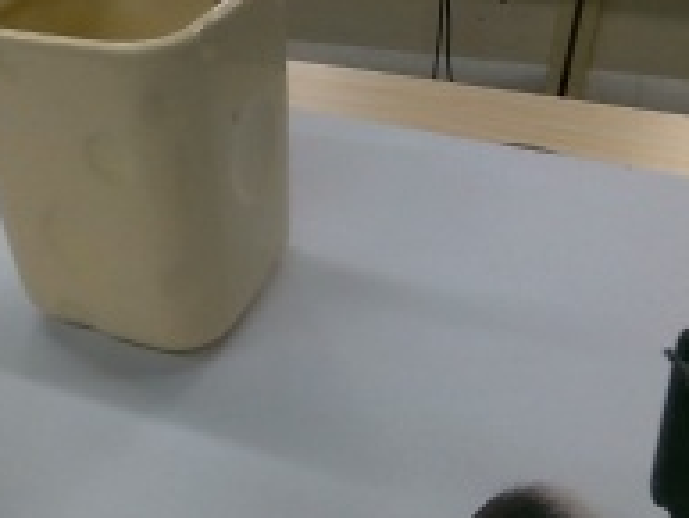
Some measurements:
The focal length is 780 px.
The distance from the camera to the spot at pixel (323,298) is 28.0 centimetres.
The actual distance between the spot at pixel (301,509) and the spot at pixel (101,437) is close to 6.5 centimetres.
The image puts the spot at pixel (101,437) at a depth of 22.5 centimetres.
From the viewpoint of this photo, the spot at pixel (301,509) is 20.8 centimetres away.
The depth at the spot at pixel (55,66) is 19.3 centimetres.
Measured from the camera, the spot at pixel (5,280) is 28.3 centimetres away.
Taking depth into account, the spot at pixel (5,280) and the spot at pixel (369,494) are 16.5 centimetres apart.
